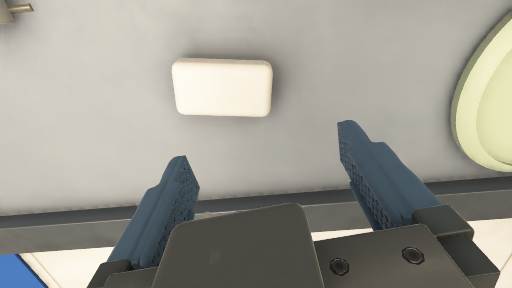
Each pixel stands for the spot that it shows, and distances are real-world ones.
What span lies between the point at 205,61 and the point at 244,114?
58 mm

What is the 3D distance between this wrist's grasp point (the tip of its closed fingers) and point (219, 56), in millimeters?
126

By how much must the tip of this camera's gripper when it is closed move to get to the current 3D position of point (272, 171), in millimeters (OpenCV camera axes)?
(15, 25, 144)

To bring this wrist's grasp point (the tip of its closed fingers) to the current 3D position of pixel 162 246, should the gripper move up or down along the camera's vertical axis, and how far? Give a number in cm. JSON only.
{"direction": "down", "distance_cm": 3.7}

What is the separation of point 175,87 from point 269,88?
3.32 inches

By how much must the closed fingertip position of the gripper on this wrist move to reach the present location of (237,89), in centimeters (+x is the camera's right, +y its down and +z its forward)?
(-2.1, -5.7, 6.2)

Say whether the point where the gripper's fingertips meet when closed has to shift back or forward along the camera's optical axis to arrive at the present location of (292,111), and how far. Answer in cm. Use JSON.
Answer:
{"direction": "forward", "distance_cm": 10.5}

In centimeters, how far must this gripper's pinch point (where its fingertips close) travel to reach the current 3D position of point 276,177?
15.4

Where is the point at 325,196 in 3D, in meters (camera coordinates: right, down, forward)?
(0.087, 0.065, 0.307)

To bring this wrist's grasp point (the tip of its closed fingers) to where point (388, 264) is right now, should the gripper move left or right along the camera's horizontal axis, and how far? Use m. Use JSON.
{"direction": "right", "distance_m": 0.027}

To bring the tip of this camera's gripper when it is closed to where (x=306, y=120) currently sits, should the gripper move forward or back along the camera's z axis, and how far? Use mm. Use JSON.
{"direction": "forward", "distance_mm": 110}

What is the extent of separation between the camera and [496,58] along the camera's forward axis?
0.713 feet

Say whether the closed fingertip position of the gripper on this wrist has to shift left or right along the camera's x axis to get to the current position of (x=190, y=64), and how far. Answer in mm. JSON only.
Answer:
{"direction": "left", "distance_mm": 61}

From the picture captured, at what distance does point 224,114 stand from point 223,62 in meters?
0.047

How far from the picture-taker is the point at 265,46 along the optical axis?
0.755ft

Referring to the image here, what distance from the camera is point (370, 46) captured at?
23.1 centimetres

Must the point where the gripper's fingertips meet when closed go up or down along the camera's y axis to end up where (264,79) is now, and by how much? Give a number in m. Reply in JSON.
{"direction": "up", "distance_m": 0.065}

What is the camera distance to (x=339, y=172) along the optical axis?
0.304m

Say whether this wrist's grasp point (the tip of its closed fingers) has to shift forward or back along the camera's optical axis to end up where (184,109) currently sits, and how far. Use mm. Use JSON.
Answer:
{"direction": "forward", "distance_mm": 71}

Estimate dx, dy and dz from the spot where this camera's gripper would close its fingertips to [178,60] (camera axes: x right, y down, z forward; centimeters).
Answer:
(-7.4, -8.3, 6.1)
